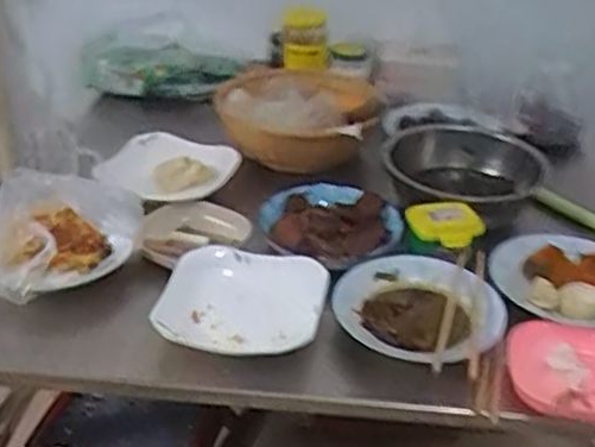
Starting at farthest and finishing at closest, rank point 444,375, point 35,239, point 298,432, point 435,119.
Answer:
point 298,432 → point 435,119 → point 35,239 → point 444,375

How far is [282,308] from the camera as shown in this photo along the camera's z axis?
958 millimetres

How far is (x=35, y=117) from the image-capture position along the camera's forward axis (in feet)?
5.714

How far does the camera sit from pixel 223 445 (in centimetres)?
153.5

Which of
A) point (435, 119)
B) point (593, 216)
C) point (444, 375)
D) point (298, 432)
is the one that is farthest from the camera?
point (298, 432)

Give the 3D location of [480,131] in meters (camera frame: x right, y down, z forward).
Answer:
(0.308, -0.155, 1.325)

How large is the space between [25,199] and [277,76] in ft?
2.153

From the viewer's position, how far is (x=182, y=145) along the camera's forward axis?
136.7cm

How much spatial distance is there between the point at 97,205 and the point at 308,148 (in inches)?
14.68

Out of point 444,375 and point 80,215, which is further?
point 80,215

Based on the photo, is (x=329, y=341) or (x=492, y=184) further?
(x=492, y=184)

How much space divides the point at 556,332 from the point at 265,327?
345 millimetres

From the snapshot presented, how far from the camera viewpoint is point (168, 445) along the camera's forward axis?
115.4cm

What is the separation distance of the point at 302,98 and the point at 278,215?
0.912ft

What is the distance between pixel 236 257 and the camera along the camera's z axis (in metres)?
1.045

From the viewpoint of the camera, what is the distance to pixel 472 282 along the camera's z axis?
1.000 metres

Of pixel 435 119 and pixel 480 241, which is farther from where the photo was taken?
pixel 435 119

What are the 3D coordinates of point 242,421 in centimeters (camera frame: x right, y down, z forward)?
(-10.6, 38.3, 154.2)

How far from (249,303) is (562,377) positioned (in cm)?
37.7

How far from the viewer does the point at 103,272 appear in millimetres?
1065

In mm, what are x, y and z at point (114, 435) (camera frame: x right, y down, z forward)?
(-271, 314, 1187)

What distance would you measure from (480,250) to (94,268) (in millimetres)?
518

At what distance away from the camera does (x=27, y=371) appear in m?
0.910
